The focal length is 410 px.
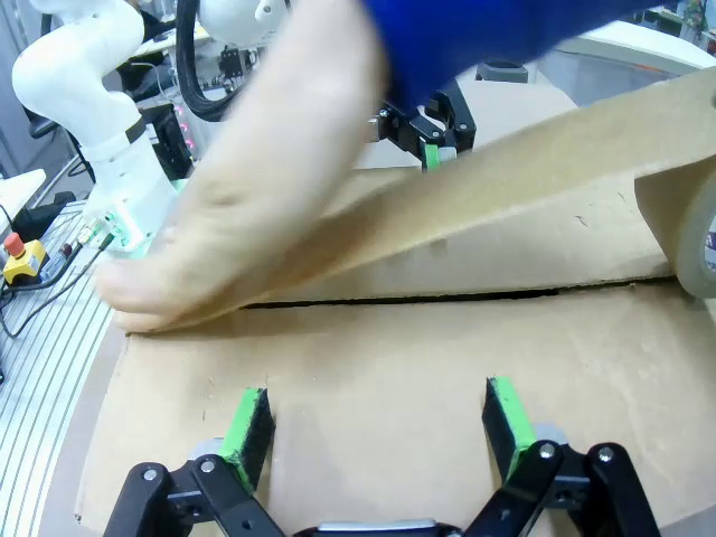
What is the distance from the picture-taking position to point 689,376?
13.6 centimetres

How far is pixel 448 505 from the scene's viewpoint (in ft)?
0.391

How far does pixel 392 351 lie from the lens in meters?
0.165

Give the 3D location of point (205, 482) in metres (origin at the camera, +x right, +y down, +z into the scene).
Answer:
(-0.038, 0.051, 0.086)

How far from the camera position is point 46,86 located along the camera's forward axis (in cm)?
34.9

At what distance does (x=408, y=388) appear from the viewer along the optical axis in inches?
6.02

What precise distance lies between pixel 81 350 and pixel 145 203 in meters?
0.260

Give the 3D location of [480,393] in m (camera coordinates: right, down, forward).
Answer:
(0.047, 0.045, 0.148)

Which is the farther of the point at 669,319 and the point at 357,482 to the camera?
the point at 669,319

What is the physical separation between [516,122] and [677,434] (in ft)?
1.698

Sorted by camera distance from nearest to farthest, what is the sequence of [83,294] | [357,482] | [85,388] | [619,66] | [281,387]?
[357,482] < [281,387] < [85,388] < [83,294] < [619,66]

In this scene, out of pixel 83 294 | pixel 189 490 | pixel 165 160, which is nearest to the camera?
pixel 189 490

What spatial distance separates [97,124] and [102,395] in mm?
388

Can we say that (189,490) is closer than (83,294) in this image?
Yes

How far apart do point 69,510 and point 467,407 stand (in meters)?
0.299

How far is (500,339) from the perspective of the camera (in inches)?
6.46

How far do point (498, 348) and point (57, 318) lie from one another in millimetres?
678

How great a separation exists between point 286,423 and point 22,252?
0.764 m

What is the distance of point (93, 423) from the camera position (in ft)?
0.886

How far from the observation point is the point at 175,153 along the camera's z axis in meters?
1.812

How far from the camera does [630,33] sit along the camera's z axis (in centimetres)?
119.8

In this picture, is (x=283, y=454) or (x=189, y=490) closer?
(x=189, y=490)

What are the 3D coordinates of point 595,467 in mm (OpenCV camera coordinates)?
(58, 47, 80)
